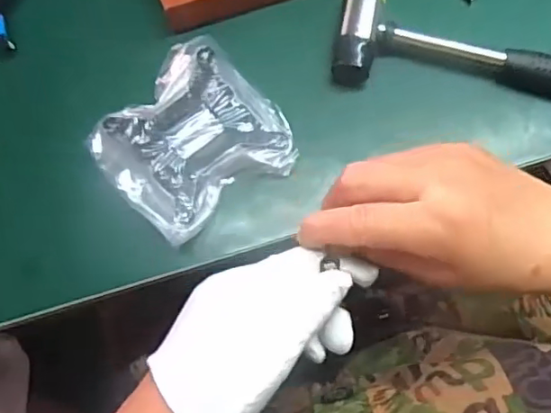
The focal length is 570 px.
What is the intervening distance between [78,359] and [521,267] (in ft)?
2.26

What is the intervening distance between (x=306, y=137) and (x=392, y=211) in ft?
0.38

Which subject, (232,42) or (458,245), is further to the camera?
(232,42)

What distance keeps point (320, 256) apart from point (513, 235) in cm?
10.2

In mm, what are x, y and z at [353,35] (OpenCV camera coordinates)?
(51, -108, 369)

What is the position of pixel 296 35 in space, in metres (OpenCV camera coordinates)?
(0.015, -0.114, 0.393)

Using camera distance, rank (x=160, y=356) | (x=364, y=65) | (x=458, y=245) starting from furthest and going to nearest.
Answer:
(x=364, y=65)
(x=160, y=356)
(x=458, y=245)

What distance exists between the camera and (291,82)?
0.39 metres

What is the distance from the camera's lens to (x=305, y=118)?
38.5 centimetres

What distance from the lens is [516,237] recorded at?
283 mm

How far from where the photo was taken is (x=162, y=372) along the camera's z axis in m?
0.30

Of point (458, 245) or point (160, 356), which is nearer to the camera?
point (458, 245)

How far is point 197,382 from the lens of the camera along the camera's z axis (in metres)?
0.29

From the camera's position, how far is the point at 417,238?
0.28m

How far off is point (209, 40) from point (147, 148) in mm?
87

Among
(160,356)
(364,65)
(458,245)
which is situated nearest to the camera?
(458,245)

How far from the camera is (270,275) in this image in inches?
12.41

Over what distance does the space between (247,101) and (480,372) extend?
0.740 ft

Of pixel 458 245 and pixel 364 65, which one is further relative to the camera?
pixel 364 65

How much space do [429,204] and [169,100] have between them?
0.19 m

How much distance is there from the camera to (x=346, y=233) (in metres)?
0.29

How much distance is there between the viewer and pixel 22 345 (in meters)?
0.75

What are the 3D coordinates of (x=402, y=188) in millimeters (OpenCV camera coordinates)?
(65, -9, 288)
